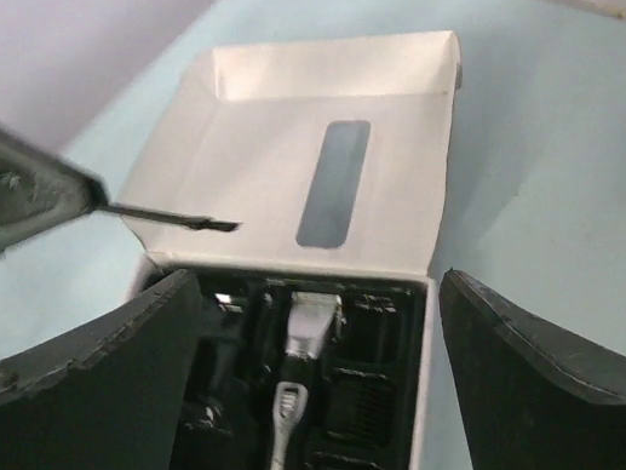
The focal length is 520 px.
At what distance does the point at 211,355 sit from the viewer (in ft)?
1.436

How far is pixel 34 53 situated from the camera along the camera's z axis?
2.204ft

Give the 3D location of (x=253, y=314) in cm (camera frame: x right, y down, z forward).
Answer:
(-5.0, 6.7, 44.5)

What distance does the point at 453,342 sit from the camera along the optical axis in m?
0.136

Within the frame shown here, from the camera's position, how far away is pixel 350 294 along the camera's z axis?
43.0 cm

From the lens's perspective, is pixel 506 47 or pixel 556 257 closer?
pixel 556 257

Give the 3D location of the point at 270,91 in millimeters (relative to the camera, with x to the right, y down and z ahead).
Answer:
(-47, -158, 573)

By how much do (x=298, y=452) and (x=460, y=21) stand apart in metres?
0.510

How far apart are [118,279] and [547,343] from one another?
1.743 ft

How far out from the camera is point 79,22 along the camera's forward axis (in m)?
0.696

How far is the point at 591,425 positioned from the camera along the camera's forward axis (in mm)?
67

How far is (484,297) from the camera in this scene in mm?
118

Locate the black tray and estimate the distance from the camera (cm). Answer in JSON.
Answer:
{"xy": [373, 414], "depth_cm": 37.6}

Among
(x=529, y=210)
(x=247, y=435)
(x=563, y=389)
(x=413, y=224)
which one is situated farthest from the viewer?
(x=529, y=210)

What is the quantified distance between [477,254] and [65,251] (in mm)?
450

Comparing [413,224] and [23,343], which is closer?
[413,224]

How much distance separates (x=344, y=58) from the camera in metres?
0.528

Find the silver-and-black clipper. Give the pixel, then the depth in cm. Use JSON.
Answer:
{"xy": [294, 396], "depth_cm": 39.7}

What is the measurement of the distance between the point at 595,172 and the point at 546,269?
0.362 ft
